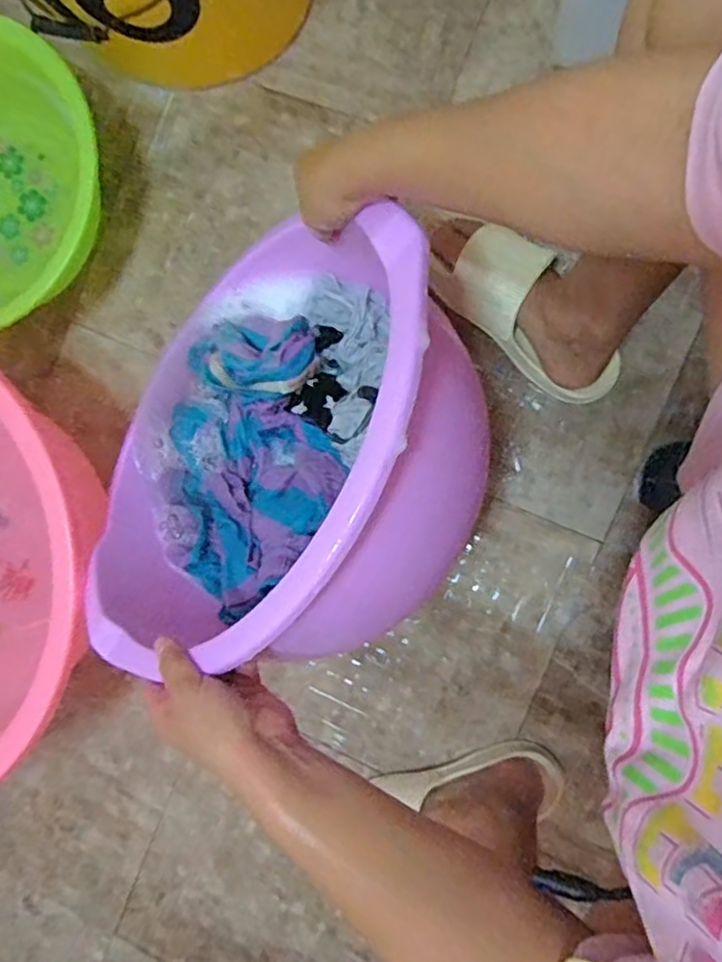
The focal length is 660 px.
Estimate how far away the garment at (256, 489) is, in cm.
60.3
